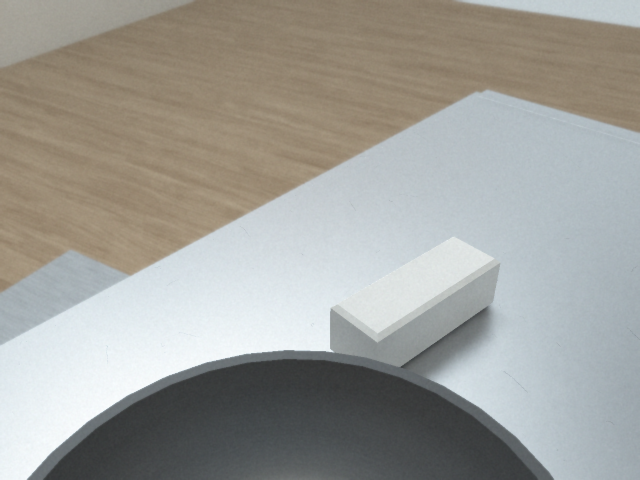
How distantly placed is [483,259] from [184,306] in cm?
9.6

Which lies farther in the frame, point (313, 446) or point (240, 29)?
point (240, 29)

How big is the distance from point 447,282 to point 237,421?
0.244ft

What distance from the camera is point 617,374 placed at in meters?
0.186

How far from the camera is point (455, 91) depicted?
3.208 meters

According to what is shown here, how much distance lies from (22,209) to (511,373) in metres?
2.405

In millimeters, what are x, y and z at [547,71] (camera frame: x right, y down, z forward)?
(1202, -890, 3433)

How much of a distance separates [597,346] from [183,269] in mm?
137

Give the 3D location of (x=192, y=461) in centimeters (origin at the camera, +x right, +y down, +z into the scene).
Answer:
(-2.9, 5.1, 14.9)

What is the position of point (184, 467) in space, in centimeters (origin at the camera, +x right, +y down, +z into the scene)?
(-3.1, 5.2, 14.8)

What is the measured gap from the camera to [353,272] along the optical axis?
0.226 meters

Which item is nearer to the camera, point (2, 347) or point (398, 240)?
point (2, 347)

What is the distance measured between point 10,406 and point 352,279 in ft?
0.363

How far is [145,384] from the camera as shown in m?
0.184

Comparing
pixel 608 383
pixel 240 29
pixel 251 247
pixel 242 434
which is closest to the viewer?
pixel 242 434

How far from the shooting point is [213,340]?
198 mm

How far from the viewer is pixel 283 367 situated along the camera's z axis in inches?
6.09

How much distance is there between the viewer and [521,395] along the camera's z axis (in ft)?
0.590

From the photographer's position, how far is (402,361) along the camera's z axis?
0.186m

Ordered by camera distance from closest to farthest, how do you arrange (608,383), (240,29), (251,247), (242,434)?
(242,434) < (608,383) < (251,247) < (240,29)

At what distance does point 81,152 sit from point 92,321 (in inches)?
104.87

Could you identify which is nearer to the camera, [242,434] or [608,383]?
[242,434]

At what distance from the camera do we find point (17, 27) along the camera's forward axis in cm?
351.7
